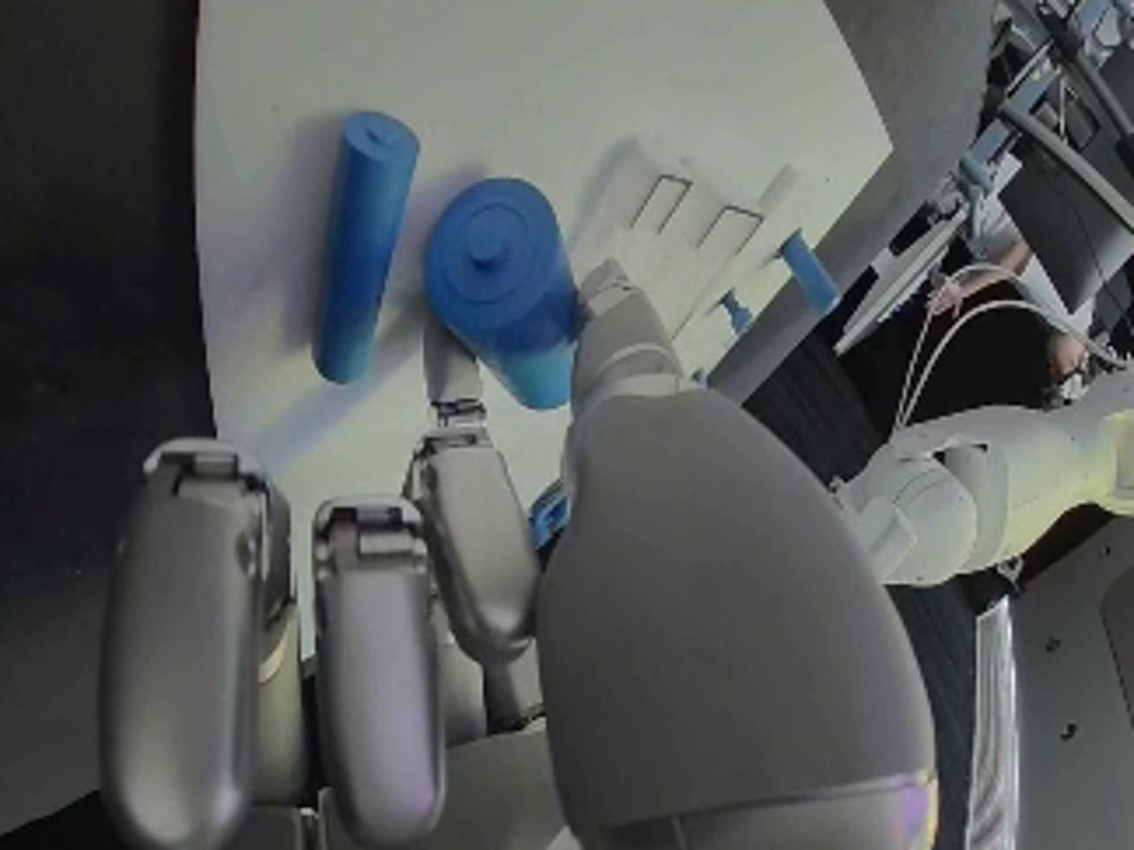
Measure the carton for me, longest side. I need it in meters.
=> carton not visible
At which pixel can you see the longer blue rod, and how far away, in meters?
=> (362, 246), 0.081 m
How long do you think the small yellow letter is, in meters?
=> no small yellow letter in view
